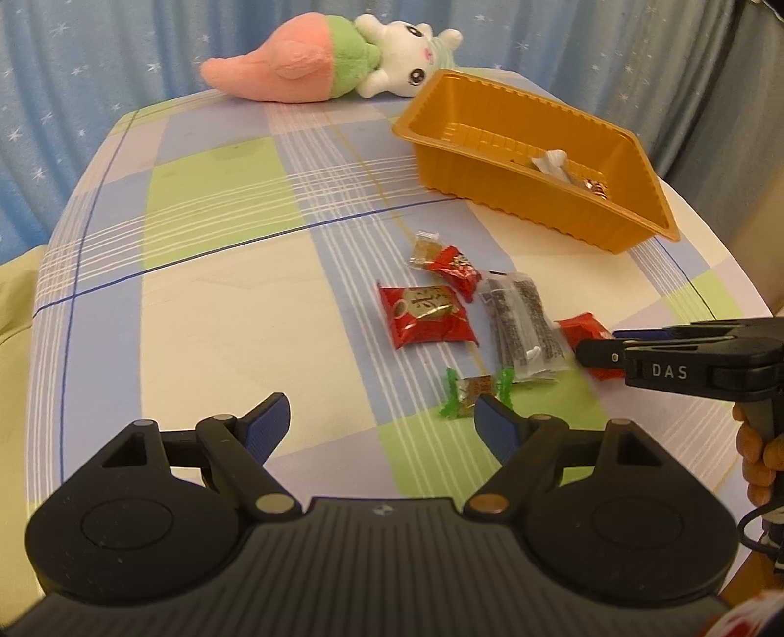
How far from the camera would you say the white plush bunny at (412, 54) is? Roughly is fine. 41 cm.
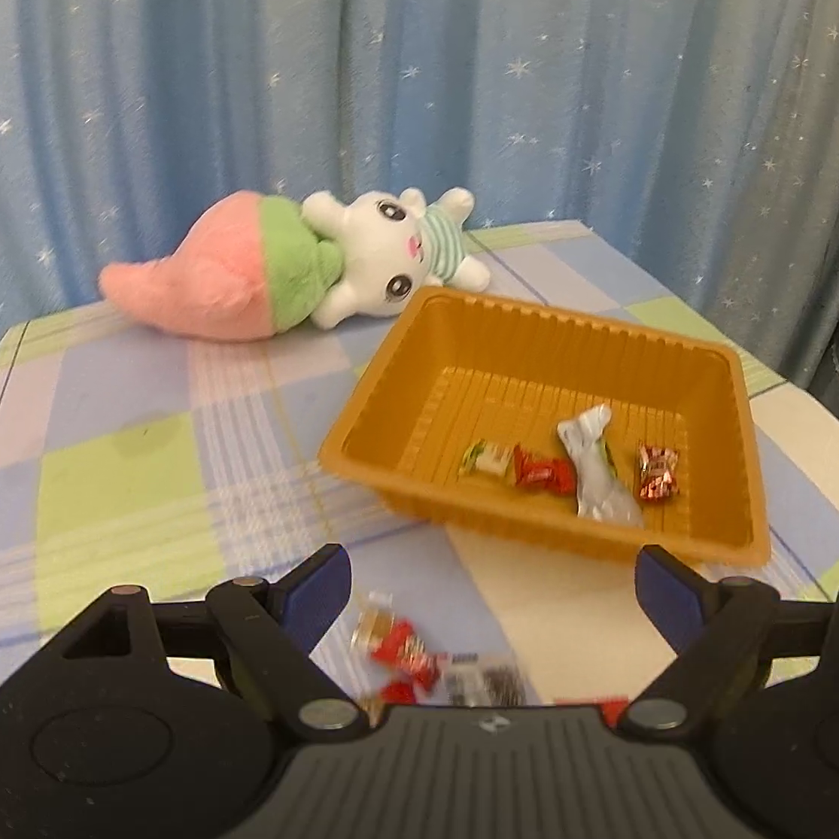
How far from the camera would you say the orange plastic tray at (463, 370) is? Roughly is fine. 49 cm.
